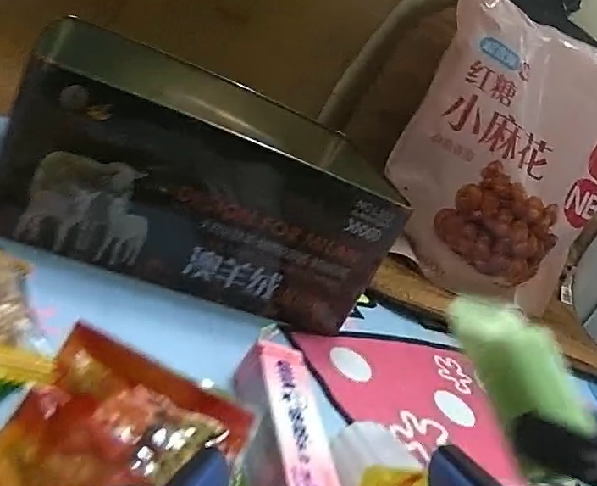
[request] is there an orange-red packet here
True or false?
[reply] True
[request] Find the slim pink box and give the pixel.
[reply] (303, 477)
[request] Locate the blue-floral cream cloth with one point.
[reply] I don't see the blue-floral cream cloth anywhere in the frame.
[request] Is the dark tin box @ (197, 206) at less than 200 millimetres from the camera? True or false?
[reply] False
